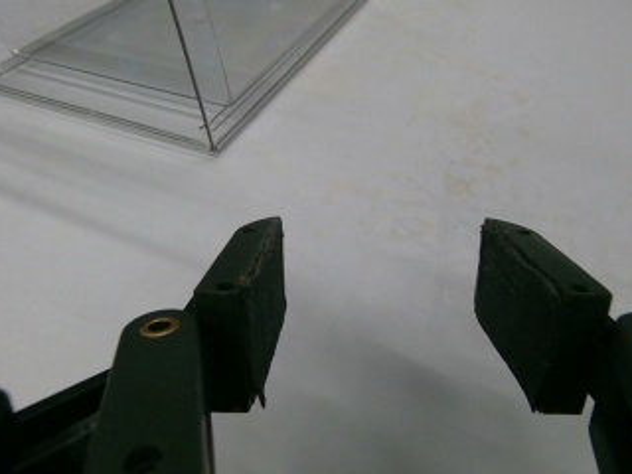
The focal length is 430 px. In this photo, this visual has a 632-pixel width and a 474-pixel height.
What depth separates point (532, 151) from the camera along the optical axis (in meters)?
0.191

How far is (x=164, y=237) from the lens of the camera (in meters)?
0.168

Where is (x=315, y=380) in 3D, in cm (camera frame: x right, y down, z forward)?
(0.0, 4.4, 13.3)

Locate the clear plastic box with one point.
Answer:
[166,68]

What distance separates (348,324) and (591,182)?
12.6 cm

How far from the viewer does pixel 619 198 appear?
0.561 feet

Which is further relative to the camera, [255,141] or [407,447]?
[255,141]

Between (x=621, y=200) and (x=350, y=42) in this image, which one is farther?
(x=350, y=42)

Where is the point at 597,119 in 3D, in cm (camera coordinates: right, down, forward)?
(14.2, -5.9, 20.5)

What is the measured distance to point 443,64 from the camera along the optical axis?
239 millimetres

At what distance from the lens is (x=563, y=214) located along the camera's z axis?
6.58 inches

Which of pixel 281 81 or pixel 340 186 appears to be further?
pixel 281 81

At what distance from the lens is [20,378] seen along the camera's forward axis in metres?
0.139

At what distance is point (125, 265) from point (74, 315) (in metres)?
0.023

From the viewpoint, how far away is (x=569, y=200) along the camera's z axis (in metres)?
0.172

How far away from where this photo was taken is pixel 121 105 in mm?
228

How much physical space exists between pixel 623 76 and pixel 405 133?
13.9 centimetres

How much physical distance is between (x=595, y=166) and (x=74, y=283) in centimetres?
21.7
